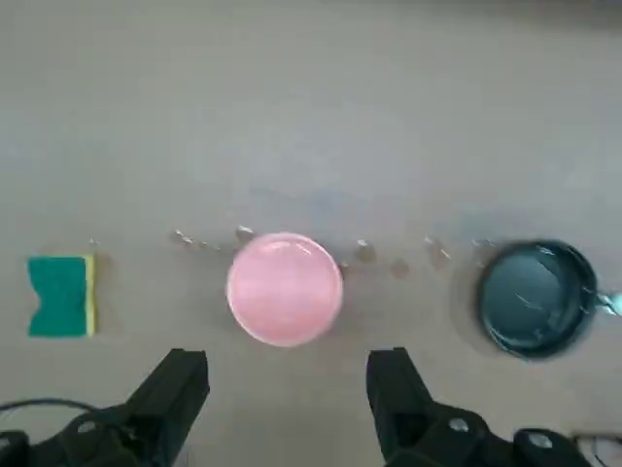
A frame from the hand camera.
[request] After mirroring the image top-to-bottom, is the sponge on the right or left side? Answer in JSON.
[reply] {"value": "left"}
[request] Suppose the robot wants the sponge to leave its view as fast as possible. Should it rotate the camera right or left? Answer in JSON.
[reply] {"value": "right"}
